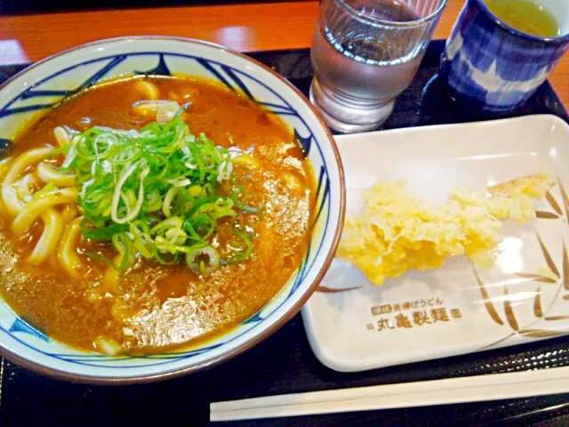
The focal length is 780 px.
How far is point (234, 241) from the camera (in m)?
0.44
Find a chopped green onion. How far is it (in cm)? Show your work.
Pixel: (159, 194)
Edge pixels: (61, 151), (250, 238)
Size in pixels = sqrt((250 - 61)^2 + (238 - 151)^2) = 208 px
Real size: about 11.5 cm
Depth = focal length * real size / size in pixels = 780 * 11.5 / 208 = 43.1 cm
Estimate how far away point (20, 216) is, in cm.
42.9
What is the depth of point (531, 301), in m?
0.50
